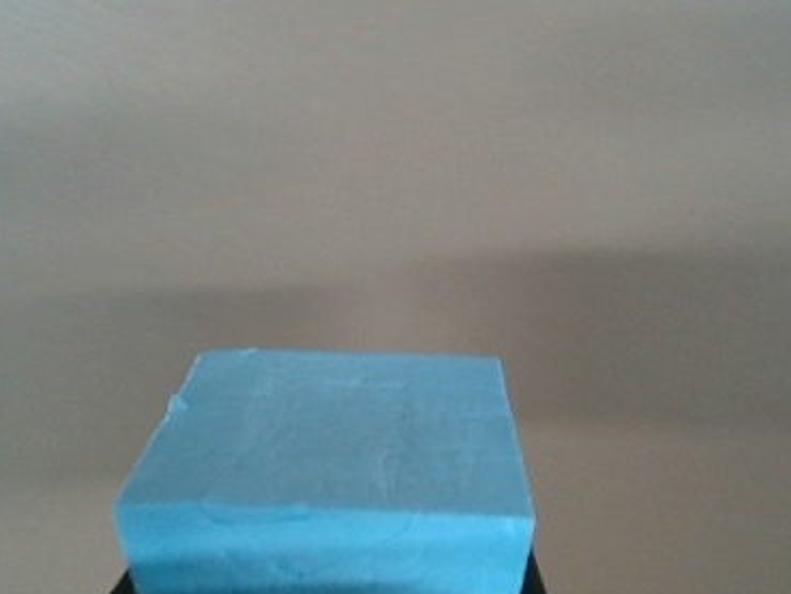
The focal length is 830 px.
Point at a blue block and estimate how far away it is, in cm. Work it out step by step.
Position in the image: (326, 509)
Opposite edges: (131, 569), (524, 569)
Apparent span = 524 - 131 = 393 px
True span: about 5.8 cm
Depth = focal length * true span / apparent span = 830 * 5.8 / 393 = 12.2 cm
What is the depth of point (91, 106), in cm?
25.9
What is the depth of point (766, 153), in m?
0.25
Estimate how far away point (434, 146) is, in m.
0.26
